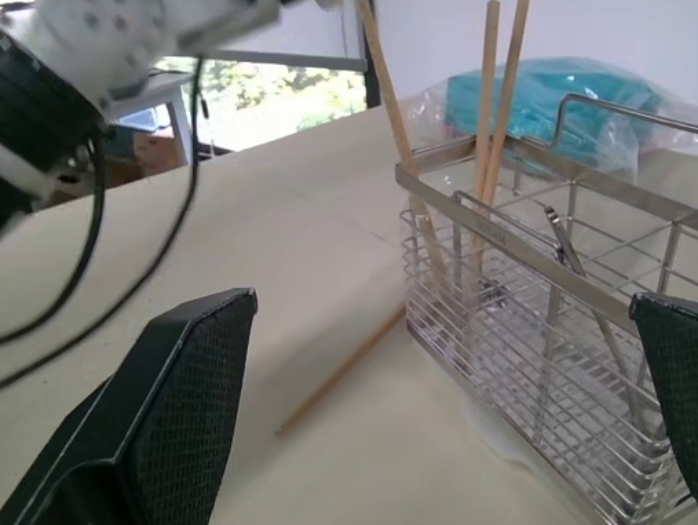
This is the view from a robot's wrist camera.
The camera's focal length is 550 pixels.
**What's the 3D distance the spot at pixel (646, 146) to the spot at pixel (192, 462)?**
70.5 cm

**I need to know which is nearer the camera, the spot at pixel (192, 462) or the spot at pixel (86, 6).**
the spot at pixel (192, 462)

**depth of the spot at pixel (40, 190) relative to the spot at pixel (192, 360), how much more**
18.2 cm

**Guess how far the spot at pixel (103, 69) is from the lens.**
23.6 cm

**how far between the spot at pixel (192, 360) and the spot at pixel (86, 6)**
20.8 cm

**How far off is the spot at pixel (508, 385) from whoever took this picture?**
34.2 cm

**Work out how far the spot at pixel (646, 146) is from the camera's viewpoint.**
64.3 cm

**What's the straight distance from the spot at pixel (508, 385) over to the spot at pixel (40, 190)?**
28.3 cm

